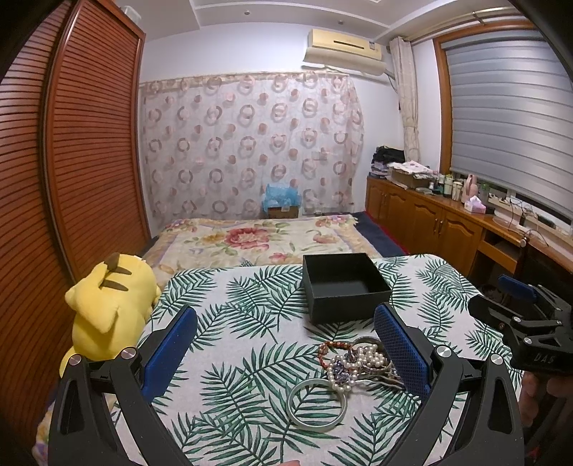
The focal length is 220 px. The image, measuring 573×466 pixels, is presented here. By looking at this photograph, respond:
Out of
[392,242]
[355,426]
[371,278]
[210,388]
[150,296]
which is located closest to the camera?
[355,426]

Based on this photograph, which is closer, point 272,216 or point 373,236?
point 373,236

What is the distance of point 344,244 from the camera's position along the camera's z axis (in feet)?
3.993

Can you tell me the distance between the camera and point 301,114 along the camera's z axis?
192.0 centimetres

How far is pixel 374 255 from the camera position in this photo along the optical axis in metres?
1.102

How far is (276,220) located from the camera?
60.96 inches

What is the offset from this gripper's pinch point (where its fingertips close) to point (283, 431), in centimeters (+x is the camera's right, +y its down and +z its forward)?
(-0.3, 16.7, 4.4)

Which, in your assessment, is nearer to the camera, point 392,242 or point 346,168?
point 392,242

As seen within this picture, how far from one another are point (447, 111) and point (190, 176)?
2.588 metres

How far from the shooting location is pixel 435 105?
1.447 meters

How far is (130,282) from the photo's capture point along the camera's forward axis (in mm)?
545

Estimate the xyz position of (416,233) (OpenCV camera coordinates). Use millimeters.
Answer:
(1069, -84, 1587)

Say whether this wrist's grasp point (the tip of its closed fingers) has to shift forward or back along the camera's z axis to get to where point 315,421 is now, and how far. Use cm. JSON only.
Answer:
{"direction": "forward", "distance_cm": 5.4}

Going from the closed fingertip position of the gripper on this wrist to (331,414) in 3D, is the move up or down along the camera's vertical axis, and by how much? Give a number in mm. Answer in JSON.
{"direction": "down", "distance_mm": 159}

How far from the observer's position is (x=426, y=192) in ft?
5.034

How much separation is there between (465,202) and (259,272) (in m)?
1.669

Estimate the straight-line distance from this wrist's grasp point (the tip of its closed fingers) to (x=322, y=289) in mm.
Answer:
290

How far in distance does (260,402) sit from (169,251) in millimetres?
1014

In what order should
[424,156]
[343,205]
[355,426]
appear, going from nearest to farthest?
[355,426]
[424,156]
[343,205]

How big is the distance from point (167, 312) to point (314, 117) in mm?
2187

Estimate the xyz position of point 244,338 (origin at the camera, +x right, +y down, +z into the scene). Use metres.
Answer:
(-0.062, 0.140, 0.301)

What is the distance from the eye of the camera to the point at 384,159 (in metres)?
2.008

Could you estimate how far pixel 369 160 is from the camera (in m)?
2.211

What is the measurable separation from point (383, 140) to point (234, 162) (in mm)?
1649

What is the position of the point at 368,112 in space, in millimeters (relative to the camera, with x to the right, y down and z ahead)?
(905, -1443, 1982)

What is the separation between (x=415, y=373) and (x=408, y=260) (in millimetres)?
500

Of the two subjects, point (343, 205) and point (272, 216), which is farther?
point (343, 205)
